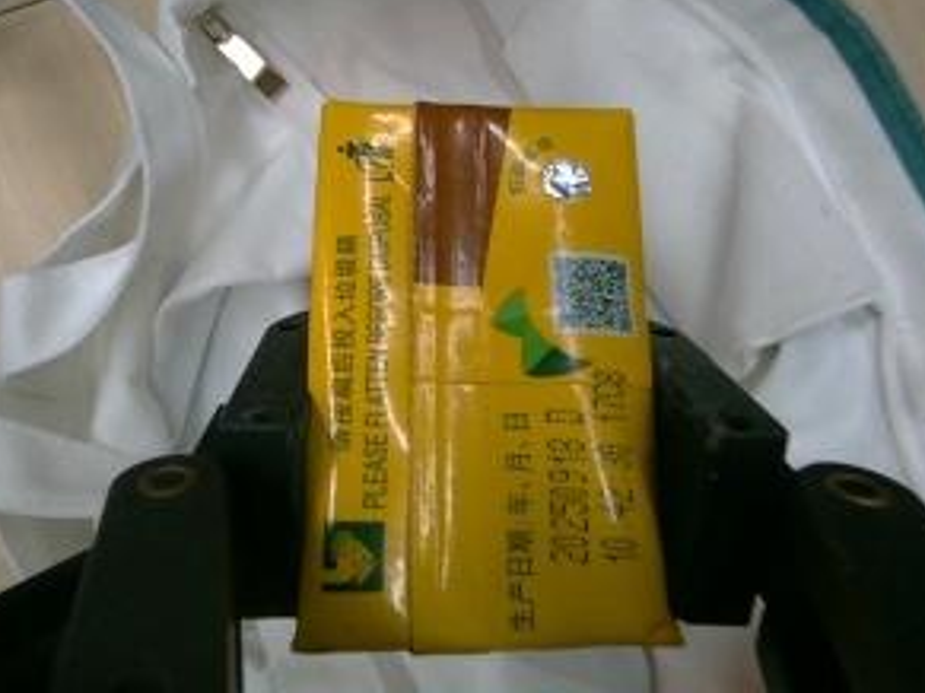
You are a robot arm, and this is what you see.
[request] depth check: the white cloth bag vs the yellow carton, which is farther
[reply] the white cloth bag
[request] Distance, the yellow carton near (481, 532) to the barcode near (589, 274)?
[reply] 3 cm
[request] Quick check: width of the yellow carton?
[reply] 4 cm
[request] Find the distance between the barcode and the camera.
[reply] 8 cm
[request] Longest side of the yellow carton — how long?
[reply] 6 cm
